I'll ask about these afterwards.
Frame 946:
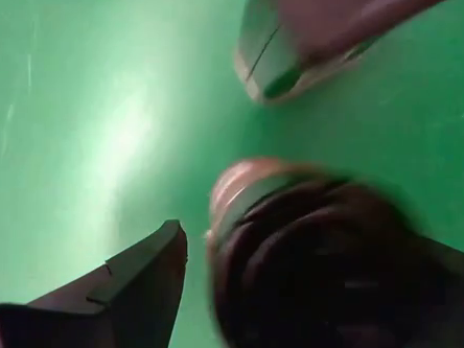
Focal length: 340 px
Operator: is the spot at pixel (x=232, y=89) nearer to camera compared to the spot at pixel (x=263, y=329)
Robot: No
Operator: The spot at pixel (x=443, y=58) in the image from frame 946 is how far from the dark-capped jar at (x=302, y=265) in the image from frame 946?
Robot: 15.0 centimeters
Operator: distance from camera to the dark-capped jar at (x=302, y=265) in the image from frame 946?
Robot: Looks like 7.4 centimeters.
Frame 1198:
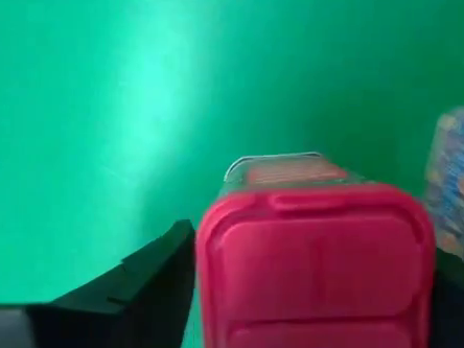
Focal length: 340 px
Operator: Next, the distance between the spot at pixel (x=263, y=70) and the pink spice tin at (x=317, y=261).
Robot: approx 9.8 centimeters
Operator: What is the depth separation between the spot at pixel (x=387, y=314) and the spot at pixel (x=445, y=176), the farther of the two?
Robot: I'd say 6.5 centimeters.
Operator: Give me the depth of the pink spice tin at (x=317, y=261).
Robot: It's 6.5 centimeters away.
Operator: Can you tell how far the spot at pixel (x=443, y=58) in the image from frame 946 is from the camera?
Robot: That's 16.5 centimeters.
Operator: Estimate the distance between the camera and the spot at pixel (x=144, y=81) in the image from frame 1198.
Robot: The depth is 14.5 centimeters.
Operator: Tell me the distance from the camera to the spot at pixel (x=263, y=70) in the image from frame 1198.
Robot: It's about 14.2 centimeters away.
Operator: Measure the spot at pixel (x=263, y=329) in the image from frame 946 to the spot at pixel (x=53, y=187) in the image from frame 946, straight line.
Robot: Close to 12.4 centimeters.
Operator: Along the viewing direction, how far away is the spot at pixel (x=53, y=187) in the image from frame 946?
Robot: 15.7 centimeters.
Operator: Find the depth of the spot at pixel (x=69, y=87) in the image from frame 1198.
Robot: Somewhere near 14.8 centimeters.
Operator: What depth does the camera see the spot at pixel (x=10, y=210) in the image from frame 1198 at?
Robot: I'd say 15.8 centimeters.
